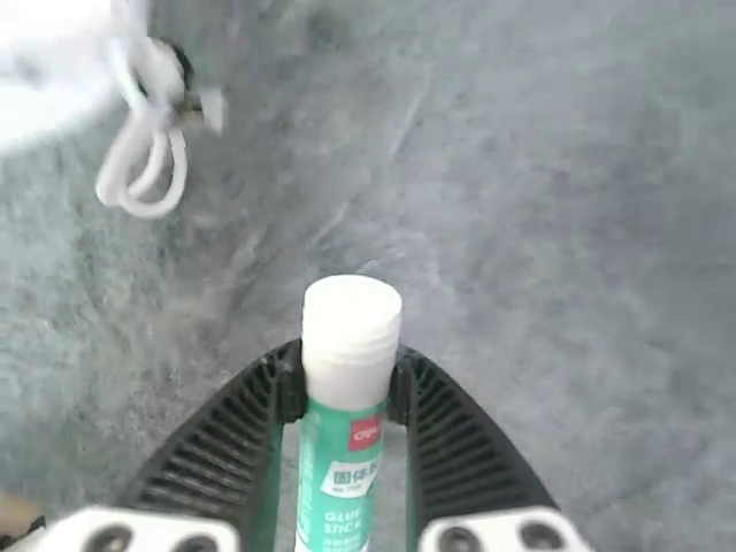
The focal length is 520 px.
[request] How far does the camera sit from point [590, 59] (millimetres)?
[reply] About 251 millimetres.
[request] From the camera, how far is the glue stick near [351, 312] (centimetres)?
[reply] Close to 11.6 centimetres.
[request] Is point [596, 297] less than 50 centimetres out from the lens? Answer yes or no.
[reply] yes
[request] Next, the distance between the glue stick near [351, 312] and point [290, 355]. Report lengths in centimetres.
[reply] Approximately 2.1 centimetres.
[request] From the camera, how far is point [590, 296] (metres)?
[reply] Looks like 0.264 metres.
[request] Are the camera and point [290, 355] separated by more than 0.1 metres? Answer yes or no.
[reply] yes
